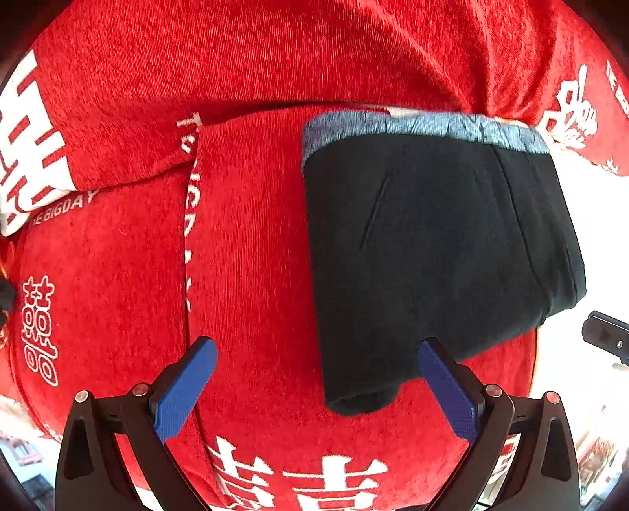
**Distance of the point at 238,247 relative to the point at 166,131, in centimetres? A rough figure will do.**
19

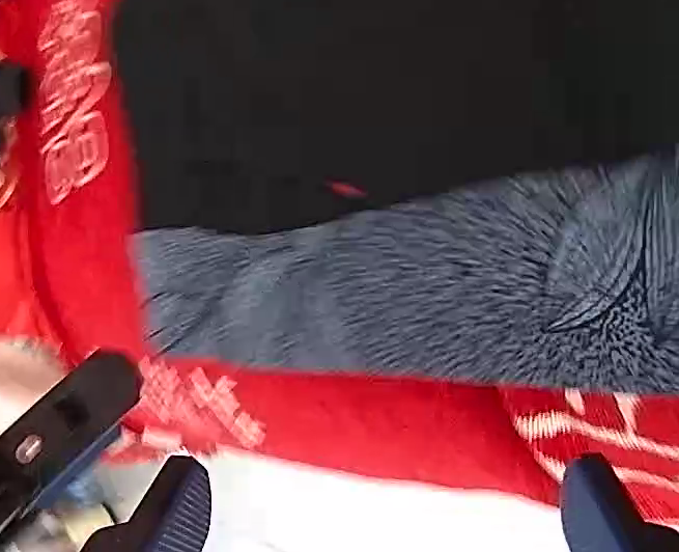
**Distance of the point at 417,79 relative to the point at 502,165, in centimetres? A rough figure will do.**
4

